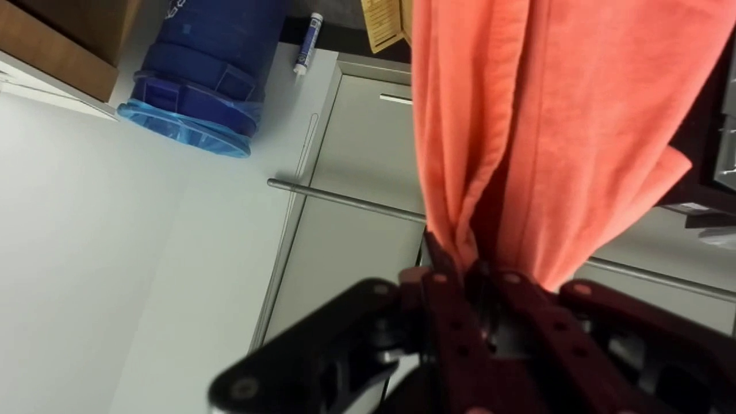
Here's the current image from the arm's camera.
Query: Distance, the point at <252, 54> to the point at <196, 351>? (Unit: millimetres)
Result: 1582
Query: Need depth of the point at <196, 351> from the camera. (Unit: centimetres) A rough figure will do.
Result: 230
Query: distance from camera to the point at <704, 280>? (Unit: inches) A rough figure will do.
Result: 85
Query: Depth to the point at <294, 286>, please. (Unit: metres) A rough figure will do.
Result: 2.36
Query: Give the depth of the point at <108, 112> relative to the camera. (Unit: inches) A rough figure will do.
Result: 71
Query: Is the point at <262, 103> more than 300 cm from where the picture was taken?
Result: no
